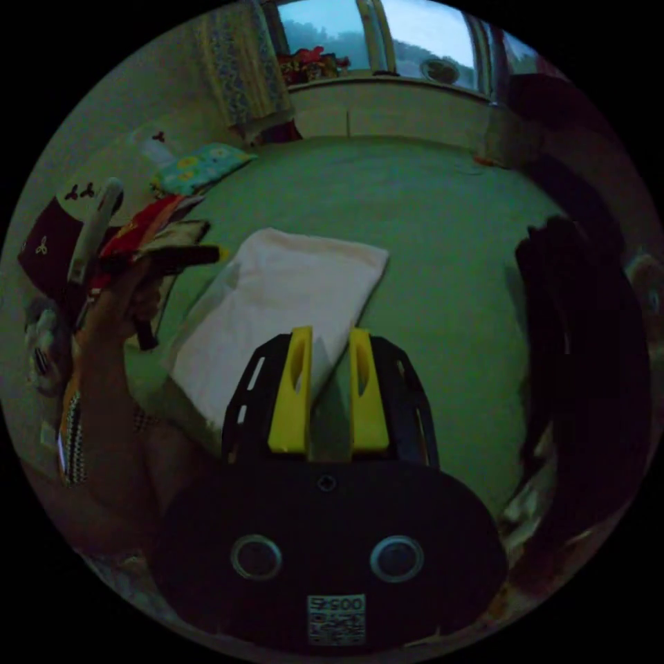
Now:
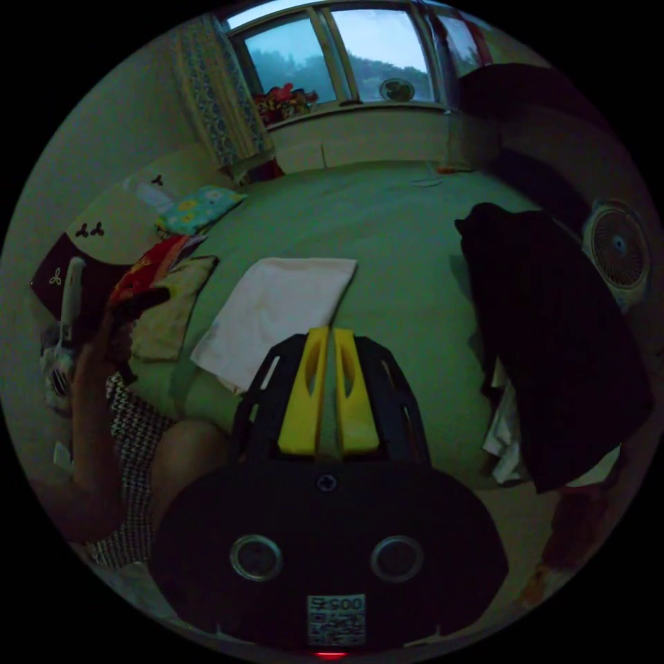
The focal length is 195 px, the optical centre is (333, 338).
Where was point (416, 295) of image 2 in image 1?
[461, 314]
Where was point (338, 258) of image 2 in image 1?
[363, 244]
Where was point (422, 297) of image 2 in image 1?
[468, 319]
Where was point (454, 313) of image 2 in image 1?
[503, 348]
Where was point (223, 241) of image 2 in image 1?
[220, 204]
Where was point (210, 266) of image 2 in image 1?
[198, 233]
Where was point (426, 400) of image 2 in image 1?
[456, 461]
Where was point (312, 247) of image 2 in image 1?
[328, 223]
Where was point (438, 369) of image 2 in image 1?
[477, 422]
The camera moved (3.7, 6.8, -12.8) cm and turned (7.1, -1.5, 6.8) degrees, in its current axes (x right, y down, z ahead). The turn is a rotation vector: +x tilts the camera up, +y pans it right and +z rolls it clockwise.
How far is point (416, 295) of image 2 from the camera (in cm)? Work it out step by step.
In image 1: (461, 314)
Lens distortion: too large to triangulate
Depth ~ 43.1 cm
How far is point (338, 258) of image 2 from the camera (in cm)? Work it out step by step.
In image 1: (363, 244)
Lens distortion: too large to triangulate
Depth ~ 56.6 cm
